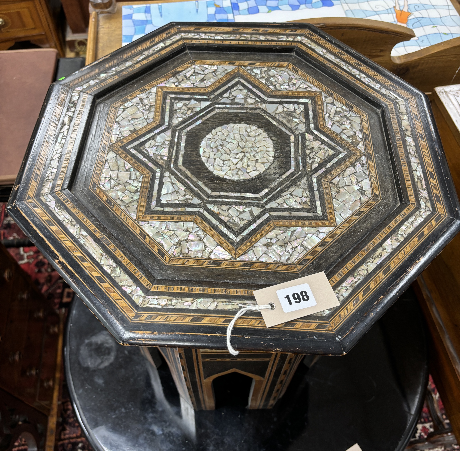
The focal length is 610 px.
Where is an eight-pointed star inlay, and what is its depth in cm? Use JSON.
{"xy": [234, 197], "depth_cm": 64.3}
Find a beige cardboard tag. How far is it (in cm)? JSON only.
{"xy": [296, 299], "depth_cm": 57.4}
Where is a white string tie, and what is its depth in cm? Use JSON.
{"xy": [239, 314], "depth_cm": 56.0}
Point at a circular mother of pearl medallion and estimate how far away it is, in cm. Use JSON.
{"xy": [237, 151], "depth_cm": 67.5}
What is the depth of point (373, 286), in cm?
58.2
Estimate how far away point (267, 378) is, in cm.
69.7
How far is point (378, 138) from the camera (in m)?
0.686
